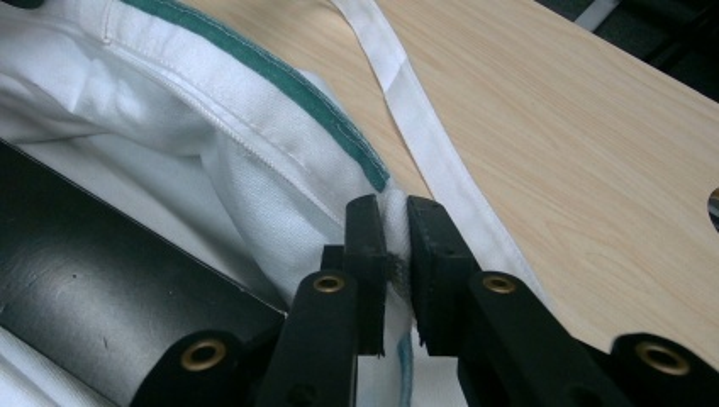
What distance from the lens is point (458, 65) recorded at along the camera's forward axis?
25.8 centimetres

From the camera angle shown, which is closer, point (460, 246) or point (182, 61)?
point (460, 246)

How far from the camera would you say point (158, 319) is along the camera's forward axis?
120 mm

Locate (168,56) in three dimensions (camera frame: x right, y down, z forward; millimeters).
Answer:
(-64, -50, 123)

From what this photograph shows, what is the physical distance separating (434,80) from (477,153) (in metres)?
0.061

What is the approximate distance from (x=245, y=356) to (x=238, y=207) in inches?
3.32

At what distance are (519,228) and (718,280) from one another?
0.376 feet

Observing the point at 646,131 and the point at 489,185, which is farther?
the point at 646,131

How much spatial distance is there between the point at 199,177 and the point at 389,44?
156 millimetres

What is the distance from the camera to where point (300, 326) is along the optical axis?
6.0 centimetres

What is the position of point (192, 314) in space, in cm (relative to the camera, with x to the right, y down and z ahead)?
(-5.5, 3.6, 12.1)

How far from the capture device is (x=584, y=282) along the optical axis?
0.651 ft

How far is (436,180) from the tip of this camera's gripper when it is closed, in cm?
11.4

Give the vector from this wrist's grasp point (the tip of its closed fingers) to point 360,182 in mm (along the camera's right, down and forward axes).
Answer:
(-8, -16, 11)

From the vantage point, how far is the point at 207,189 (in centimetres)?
18.6

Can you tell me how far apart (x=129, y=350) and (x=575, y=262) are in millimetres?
213

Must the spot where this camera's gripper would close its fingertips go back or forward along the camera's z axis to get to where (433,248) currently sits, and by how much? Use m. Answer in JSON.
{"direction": "back", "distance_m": 0.033}

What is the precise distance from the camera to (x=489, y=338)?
61 millimetres

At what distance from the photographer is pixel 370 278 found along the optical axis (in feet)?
0.256

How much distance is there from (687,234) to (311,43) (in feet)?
0.871

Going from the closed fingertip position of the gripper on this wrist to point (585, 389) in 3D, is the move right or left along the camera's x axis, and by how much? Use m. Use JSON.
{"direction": "right", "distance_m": 0.021}

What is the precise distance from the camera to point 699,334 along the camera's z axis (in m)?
0.192

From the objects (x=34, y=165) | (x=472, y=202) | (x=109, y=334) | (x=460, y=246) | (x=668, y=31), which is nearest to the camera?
(x=460, y=246)

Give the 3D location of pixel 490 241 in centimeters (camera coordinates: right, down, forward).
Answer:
(7.4, 2.0, 20.4)

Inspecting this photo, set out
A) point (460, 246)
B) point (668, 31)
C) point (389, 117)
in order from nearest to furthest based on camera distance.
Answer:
point (460, 246) < point (389, 117) < point (668, 31)

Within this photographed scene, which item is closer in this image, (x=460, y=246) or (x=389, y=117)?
(x=460, y=246)

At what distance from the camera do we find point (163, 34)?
0.412 feet
